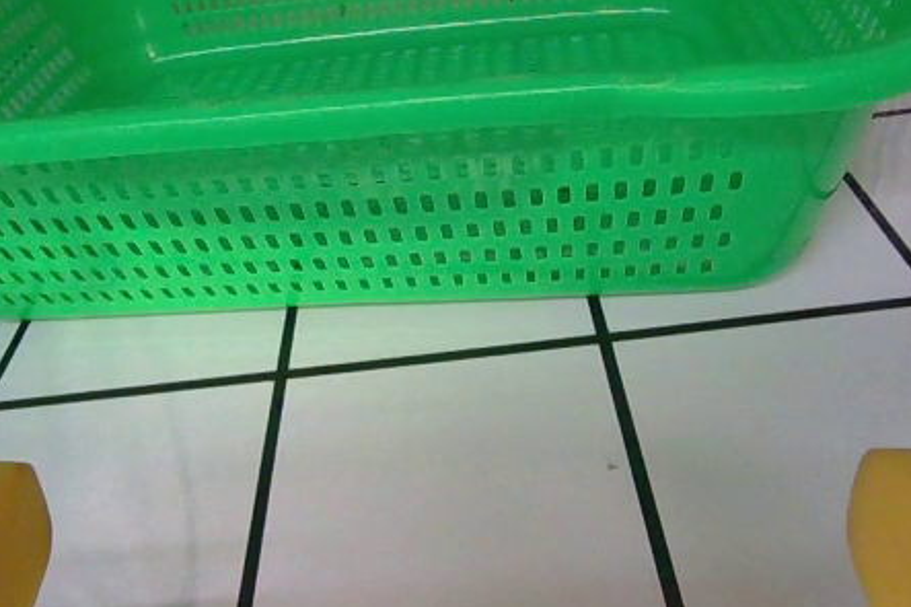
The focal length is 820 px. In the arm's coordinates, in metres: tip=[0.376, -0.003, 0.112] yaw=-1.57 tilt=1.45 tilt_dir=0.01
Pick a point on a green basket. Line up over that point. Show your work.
Green basket: pixel (560, 52)
Going straight down, the gripper lands: below the picture
Gap right in the picture ~ 0.050 m
Gap up in the picture ~ 0.301 m
Picture right, in the arm's axes = (cos(yaw), sin(yaw)) = (cos(-1.57), sin(-1.57)) = (0.001, -1.000)
Picture up, in the arm's axes = (-sin(yaw), cos(yaw)) = (1.000, 0.001)
Move = gap right * picture right + gap up * picture up = 0.050 * (0.001, -1.000) + 0.301 * (1.000, 0.001) = (0.301, -0.050) m
New position = tip + move = (0.376, -0.003) + (0.301, -0.050) = (0.677, -0.053) m
Length of the move = sqrt(0.301**2 + (-0.050)**2) = 0.305 m
Lined up already (within 0.02 m)? 0.305 >= 0.02, so no
